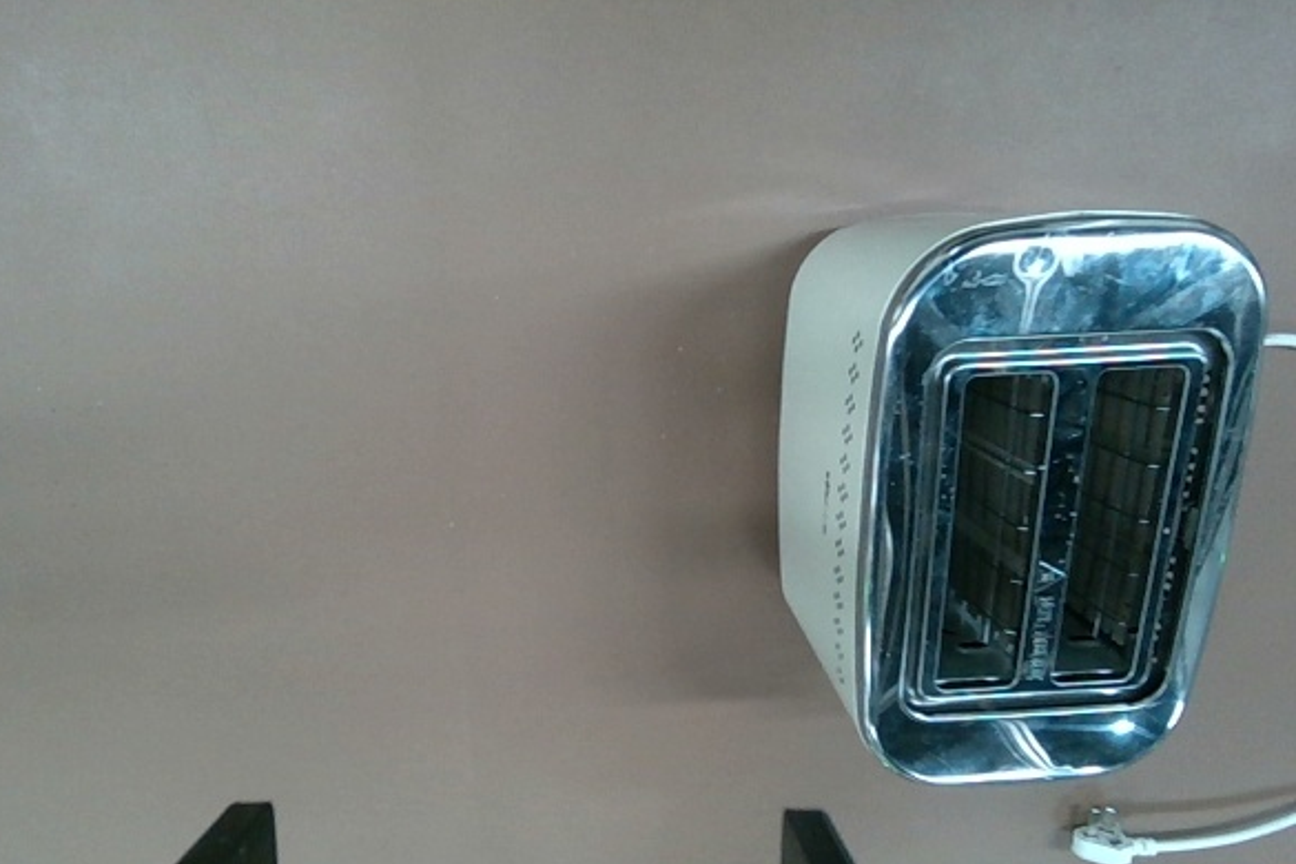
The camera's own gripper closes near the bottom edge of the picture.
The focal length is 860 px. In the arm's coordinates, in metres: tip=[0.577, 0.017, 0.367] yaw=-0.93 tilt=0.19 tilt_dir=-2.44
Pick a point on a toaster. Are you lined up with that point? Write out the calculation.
Toaster: pixel (1017, 402)
Spot straight below the gripper: (559, 430)
Error right in the image ≈ 0.191 m
Error up in the image ≈ 0.042 m
Image right, in the arm's axes = (cos(yaw), sin(yaw)) = (cos(-0.93), sin(-0.93)) = (0.598, -0.802)
Image up, in the arm's axes = (-sin(yaw), cos(yaw)) = (0.802, 0.598)
Move = error right × image right + error up × image up = 0.191 × (0.598, -0.802) + 0.042 × (0.802, 0.598) = (0.148, -0.128) m
New position = tip + move = (0.577, 0.017) + (0.148, -0.128) = (0.725, -0.111) m
Length of the move = √(0.148² + (-0.128)²) = 0.196 m
Lined up (within 0.02 m)? 0.196 ≥ 0.02, so no
